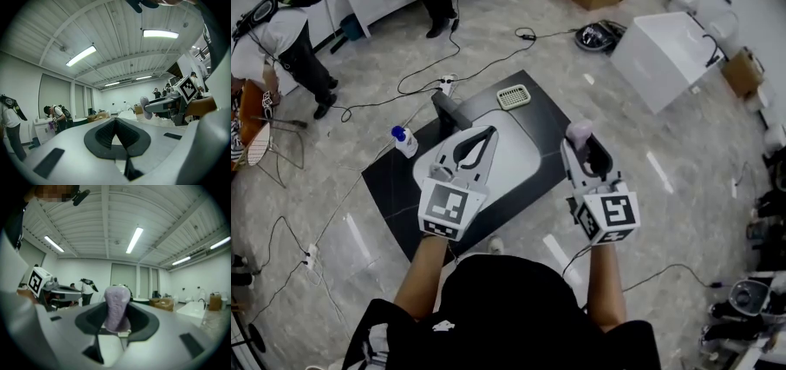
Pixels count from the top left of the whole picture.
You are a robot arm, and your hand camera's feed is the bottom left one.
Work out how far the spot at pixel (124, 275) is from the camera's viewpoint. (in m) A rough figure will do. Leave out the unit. 3.26
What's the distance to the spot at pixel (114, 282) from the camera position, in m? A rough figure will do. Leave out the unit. 3.12
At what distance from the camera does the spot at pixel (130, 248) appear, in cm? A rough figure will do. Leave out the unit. 182
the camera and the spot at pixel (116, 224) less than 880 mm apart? No
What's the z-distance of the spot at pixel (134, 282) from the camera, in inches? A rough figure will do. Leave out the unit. 128
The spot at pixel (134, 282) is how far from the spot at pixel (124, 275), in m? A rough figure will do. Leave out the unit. 0.77
